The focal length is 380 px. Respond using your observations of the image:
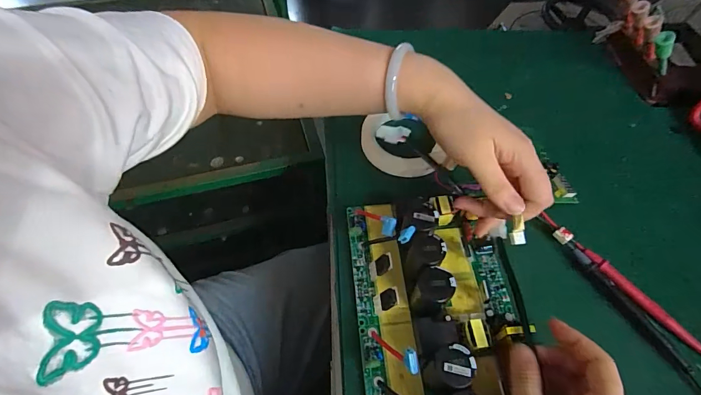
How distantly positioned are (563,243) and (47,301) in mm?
406

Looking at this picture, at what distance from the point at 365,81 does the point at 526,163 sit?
14.0 cm

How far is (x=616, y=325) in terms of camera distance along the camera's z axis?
13.54 inches

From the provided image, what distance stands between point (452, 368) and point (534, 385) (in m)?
0.053

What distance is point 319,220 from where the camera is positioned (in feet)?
2.253

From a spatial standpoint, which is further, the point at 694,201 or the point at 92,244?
the point at 694,201

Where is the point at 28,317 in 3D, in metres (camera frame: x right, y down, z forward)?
(-0.156, 0.058, 0.184)

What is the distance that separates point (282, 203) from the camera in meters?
0.701

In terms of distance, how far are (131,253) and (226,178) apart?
360mm

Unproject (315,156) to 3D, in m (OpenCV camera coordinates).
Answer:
(-0.054, -0.064, 0.589)

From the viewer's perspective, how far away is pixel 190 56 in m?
0.293

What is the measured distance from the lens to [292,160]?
58.5 centimetres

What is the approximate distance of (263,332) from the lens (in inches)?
19.85

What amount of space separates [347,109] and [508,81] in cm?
26.6

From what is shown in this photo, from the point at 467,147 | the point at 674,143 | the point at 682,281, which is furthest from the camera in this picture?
the point at 674,143

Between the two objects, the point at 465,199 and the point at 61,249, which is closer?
the point at 61,249

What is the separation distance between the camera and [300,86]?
31.1cm

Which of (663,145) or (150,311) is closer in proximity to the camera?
(150,311)

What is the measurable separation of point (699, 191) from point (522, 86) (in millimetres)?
223

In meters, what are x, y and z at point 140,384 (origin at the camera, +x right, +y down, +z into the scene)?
(-0.125, 0.111, 0.226)

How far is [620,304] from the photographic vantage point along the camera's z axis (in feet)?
1.124

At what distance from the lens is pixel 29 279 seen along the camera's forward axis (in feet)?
0.609

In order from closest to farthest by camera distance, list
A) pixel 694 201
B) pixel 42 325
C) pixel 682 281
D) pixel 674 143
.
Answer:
pixel 42 325
pixel 682 281
pixel 694 201
pixel 674 143
